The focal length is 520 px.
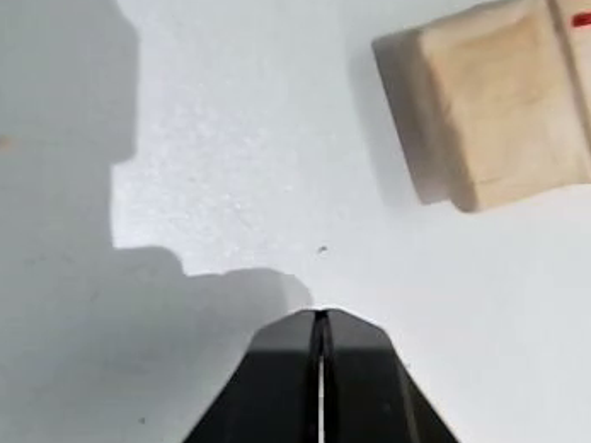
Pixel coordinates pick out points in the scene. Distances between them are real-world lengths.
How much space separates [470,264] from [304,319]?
0.188 feet

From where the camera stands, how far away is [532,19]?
11.7 cm

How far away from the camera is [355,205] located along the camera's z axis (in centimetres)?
11.7

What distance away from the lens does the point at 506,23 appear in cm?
11.5

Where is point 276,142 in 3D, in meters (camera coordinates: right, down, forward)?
(-0.004, -0.016, 0.112)

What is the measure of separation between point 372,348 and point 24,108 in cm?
7.6

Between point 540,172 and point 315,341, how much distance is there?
0.237 ft

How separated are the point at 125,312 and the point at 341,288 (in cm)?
4.7

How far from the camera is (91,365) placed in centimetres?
10.3

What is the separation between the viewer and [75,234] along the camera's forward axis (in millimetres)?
103

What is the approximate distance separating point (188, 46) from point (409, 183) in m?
0.06

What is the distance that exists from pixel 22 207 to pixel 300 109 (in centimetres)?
5.7

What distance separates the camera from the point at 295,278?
0.11m

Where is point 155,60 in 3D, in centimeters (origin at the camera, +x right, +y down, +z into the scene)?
(-2.7, -3.1, 10.7)

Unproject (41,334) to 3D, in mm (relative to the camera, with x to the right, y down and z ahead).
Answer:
(-49, 22, 101)

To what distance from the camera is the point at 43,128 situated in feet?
0.33

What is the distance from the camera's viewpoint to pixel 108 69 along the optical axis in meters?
0.10

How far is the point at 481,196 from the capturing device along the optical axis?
4.55 inches
